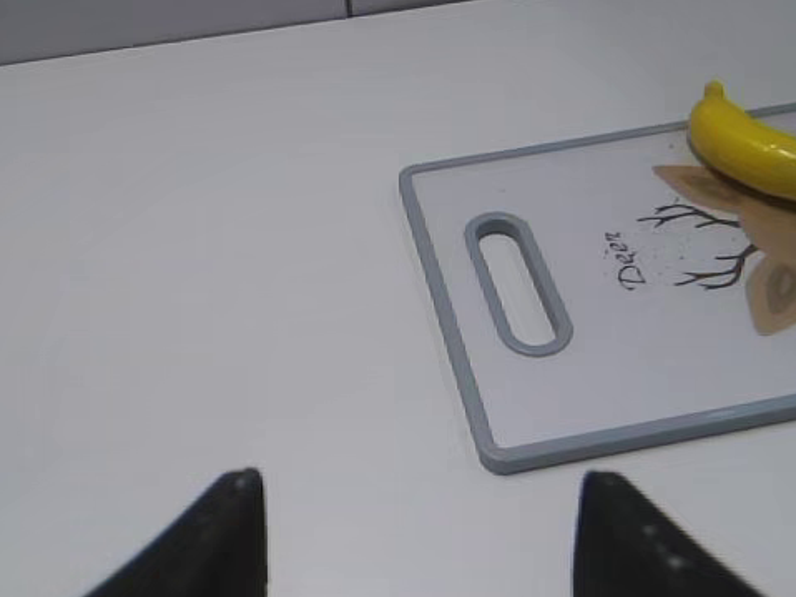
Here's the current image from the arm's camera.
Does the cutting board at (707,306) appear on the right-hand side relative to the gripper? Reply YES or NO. YES
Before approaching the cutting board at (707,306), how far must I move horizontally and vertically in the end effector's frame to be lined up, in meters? 0.159m to the right, 0.078m down
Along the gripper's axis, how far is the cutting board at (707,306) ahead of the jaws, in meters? 0.313m
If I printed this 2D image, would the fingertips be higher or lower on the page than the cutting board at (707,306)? lower
